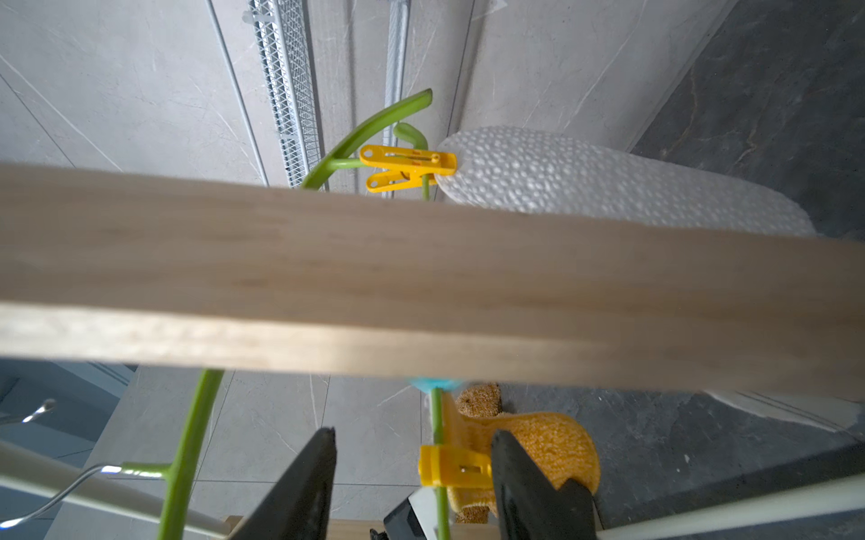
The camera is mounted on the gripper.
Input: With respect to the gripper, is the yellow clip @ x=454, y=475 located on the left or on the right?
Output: right
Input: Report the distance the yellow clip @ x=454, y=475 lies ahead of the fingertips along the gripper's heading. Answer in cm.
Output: approx. 2 cm
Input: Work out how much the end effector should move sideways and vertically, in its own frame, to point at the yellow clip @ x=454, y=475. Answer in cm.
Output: 2 cm to the right, 4 cm down
